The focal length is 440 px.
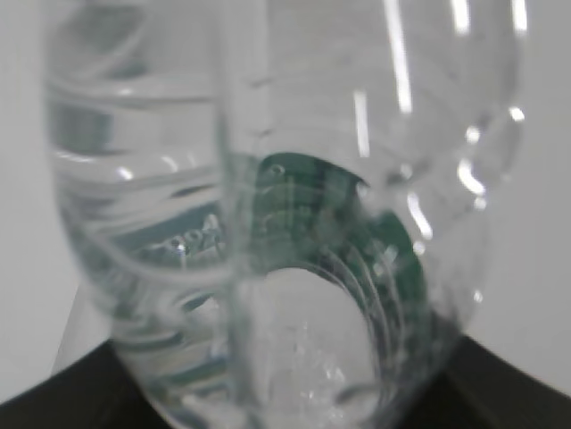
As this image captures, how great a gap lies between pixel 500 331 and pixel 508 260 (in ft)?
0.183

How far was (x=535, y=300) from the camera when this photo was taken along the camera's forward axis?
34.7 centimetres

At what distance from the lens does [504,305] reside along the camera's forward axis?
34.8 centimetres

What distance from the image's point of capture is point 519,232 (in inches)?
13.97

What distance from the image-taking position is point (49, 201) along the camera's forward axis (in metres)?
0.450

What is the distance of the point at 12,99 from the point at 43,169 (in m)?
0.076

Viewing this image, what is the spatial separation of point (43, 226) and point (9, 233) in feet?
0.181

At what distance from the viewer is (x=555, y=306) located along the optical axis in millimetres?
345

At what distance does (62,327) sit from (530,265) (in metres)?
0.456

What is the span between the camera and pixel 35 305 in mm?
420

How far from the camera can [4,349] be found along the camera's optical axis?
0.372 m

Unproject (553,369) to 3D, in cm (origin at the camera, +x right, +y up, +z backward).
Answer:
(20.3, -13.1, -33.7)

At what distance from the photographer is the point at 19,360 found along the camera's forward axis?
0.393m

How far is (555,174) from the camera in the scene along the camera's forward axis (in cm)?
35.7

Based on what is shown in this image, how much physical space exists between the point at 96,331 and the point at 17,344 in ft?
0.270

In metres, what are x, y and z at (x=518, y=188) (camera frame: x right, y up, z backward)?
(0.187, 0.008, -0.358)

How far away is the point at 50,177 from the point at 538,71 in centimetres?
46.2

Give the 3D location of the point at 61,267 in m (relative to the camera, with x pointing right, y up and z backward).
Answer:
(-0.242, -0.074, -0.471)

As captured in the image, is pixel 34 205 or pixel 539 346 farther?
pixel 34 205
